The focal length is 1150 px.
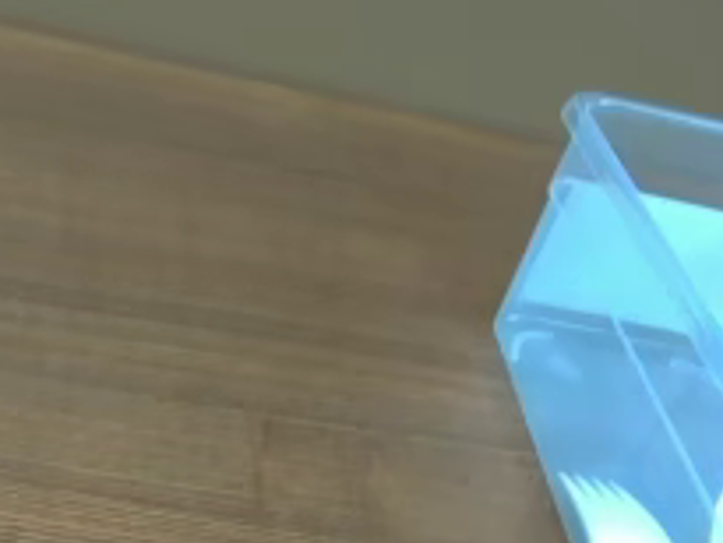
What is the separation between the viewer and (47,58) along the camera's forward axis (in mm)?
570

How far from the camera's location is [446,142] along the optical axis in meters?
0.637

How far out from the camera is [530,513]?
39.8 cm

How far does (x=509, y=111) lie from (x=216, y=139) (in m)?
0.187

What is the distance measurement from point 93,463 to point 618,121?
9.24 inches

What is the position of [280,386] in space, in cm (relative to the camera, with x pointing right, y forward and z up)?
(-3.0, 40.9, -4.1)

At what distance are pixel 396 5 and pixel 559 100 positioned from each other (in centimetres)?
11.0

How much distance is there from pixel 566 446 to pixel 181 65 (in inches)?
12.13

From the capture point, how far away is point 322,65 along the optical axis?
62.9 centimetres

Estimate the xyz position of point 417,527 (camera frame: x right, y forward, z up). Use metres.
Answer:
(0.017, 0.373, -0.082)

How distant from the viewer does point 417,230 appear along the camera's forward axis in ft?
1.777

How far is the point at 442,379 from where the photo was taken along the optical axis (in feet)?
1.469

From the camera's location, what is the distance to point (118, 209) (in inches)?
18.61

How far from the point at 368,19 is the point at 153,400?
30.4 centimetres

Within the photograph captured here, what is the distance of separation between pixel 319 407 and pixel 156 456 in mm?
71

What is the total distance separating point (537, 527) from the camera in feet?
1.288

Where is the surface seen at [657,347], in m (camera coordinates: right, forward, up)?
(0.086, 0.367, -0.024)

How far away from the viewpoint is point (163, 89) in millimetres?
580
